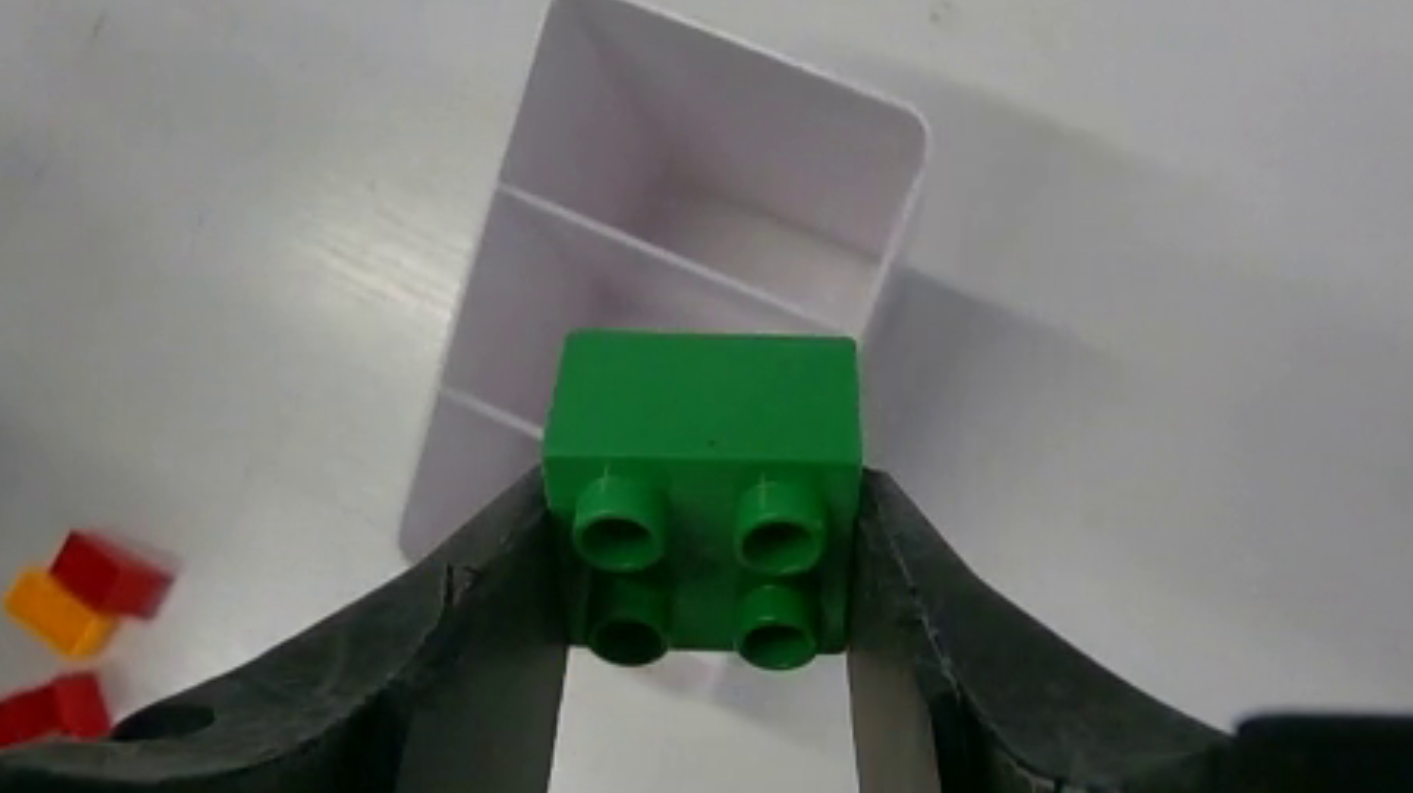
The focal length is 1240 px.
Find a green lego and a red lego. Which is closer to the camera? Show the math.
Green lego: pixel (703, 454), depth ≈ 12.9 cm
Red lego: pixel (102, 571), depth ≈ 39.4 cm
Depths: 12.9 < 39.4
Closer to the camera: green lego
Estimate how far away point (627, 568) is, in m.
0.131
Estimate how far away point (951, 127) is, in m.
0.408
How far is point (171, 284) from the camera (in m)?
0.422
